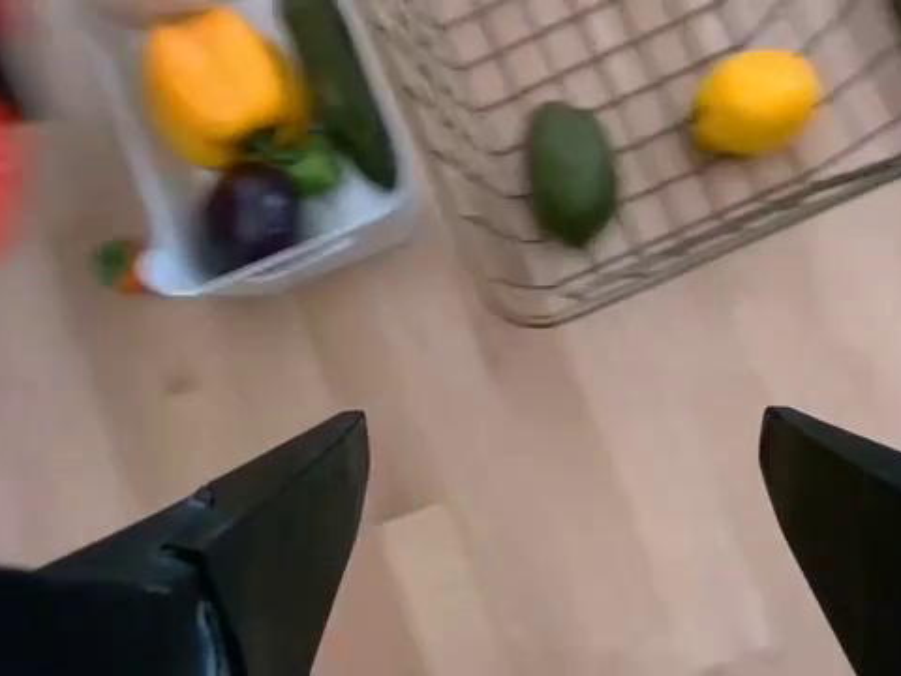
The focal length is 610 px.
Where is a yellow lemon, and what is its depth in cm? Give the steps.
Location: (759, 92)
Opposite edges: (697, 103), (819, 103)
Size in the image = 819 − 697 = 122 px
True size ≈ 5.8 cm
Depth = focal length × true size / size in the image = 610 × 5.8 / 122 = 29.0 cm
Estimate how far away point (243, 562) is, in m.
0.07
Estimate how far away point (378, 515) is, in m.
0.35
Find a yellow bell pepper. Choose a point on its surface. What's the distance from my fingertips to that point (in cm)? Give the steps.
Where the fingertips would meet: at (562, 444), depth ≈ 10.9 cm
Yellow bell pepper: at (226, 92), depth ≈ 29.8 cm
Ahead = object depth − fingertip depth = 29.8 − 10.9 = 18.9 cm
Right of the fingertips ≈ -14.7 cm
Down from the fingertips ≈ -14.1 cm
Distance = √(ahead² + right² + down²) = √(18.9² + (-14.7)² + (-14.1)²) = 27.8 cm
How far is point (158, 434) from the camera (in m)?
0.37
